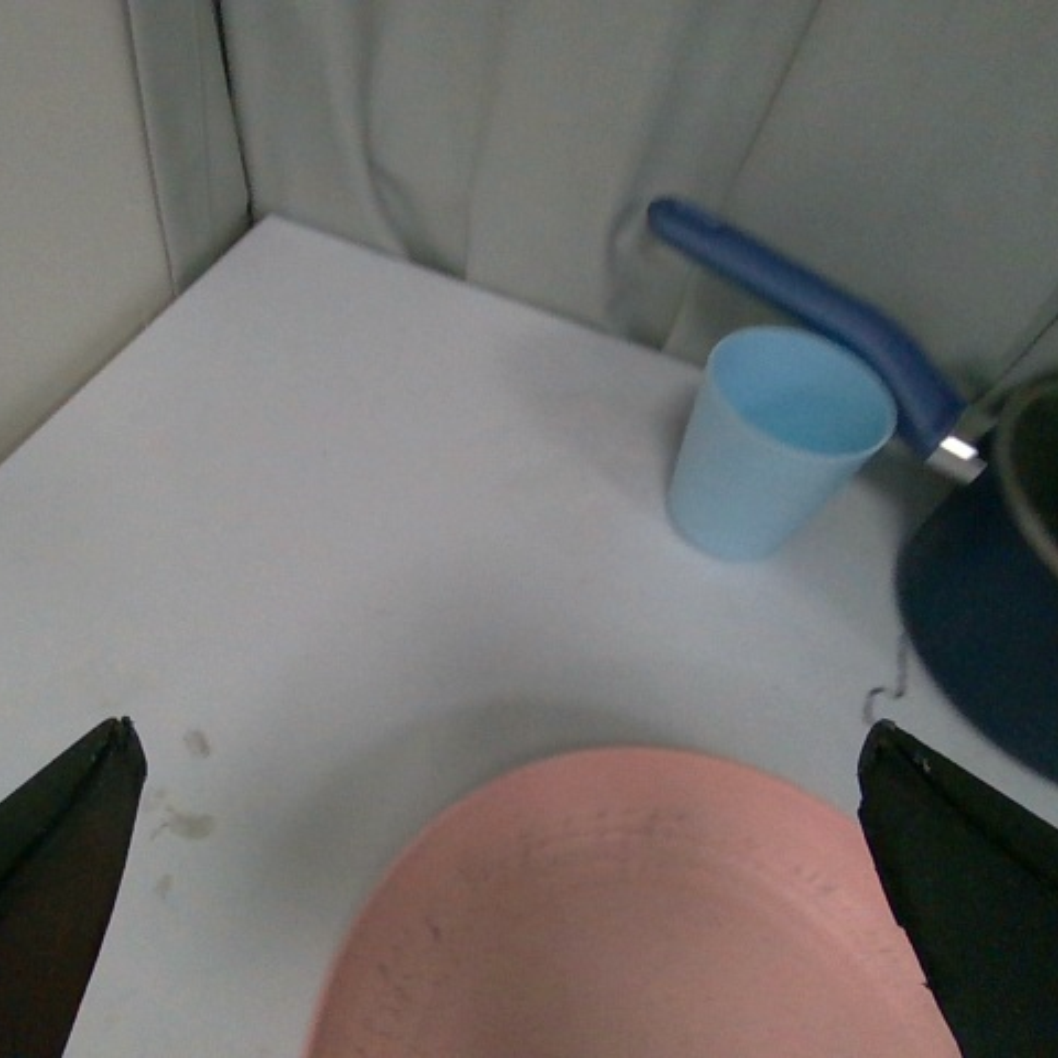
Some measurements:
How far does the blue cup at <792, 413> sit from the pink plate at <616, 902> (mm)?
226 mm
check: width of the blue cup < 30 mm? (Y/N)
N
What is the longest measurement of the blue cup (mm)?
102 mm
